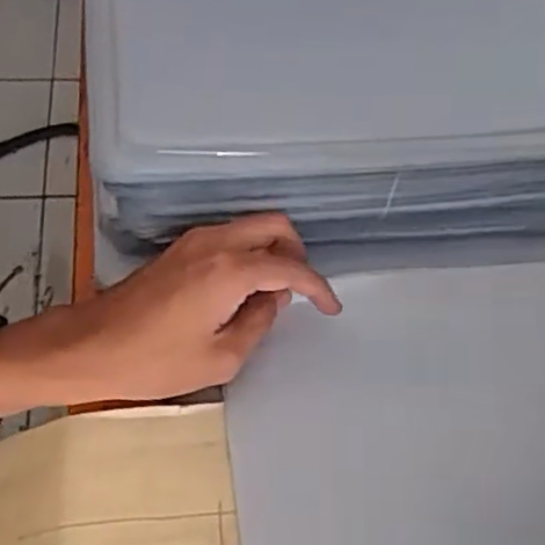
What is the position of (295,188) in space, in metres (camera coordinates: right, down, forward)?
(0.012, -0.047, 0.418)

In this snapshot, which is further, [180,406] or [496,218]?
[496,218]

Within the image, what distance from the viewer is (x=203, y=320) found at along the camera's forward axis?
37.4 centimetres

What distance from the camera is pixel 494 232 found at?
0.484 metres

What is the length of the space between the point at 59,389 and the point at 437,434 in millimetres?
192

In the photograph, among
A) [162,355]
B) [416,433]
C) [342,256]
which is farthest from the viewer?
[342,256]

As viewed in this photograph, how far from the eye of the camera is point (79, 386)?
1.222 ft

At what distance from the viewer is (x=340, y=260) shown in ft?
1.556

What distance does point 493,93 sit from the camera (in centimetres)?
45.2

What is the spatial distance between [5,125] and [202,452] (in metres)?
1.197

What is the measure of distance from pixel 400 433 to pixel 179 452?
115 mm

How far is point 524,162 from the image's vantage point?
442 millimetres

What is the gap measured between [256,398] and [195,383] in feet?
0.144

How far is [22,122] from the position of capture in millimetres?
1436

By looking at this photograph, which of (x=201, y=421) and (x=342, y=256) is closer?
(x=201, y=421)

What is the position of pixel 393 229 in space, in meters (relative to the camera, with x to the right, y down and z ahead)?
(0.074, -0.028, 0.468)

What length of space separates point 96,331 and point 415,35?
0.887 feet

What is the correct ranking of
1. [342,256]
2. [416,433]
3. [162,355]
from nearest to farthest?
[162,355], [416,433], [342,256]

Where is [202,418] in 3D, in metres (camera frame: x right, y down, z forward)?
(-0.036, 0.073, 0.401)

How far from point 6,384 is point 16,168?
111.3 centimetres

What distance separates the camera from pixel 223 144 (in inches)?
15.98

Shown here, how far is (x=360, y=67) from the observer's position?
46.1cm
